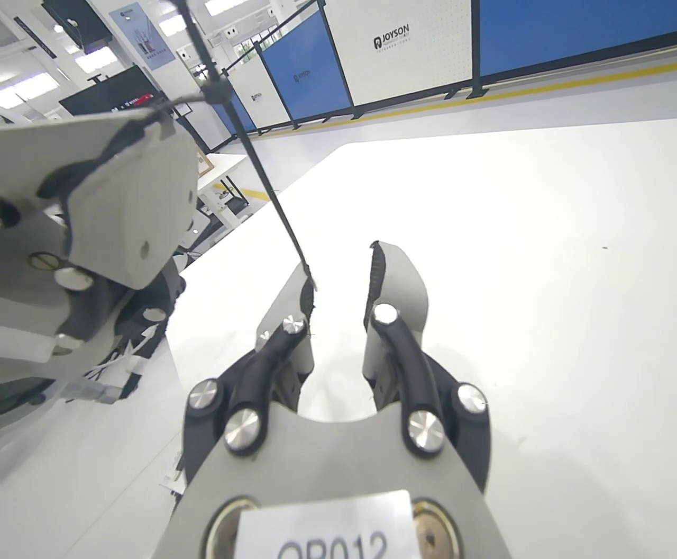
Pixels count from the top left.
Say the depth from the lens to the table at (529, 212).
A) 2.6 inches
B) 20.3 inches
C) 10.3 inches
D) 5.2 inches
C) 10.3 inches
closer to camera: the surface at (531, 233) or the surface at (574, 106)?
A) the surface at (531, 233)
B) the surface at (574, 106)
A) the surface at (531, 233)
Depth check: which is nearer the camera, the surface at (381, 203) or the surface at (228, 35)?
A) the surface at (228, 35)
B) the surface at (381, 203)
B) the surface at (381, 203)
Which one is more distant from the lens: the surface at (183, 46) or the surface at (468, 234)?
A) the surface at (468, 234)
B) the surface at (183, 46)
B) the surface at (183, 46)
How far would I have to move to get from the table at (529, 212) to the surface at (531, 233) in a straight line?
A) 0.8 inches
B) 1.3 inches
B) 1.3 inches
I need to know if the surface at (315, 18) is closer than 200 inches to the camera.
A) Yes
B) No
A) Yes
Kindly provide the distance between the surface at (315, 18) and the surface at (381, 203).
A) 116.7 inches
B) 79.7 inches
A) 116.7 inches
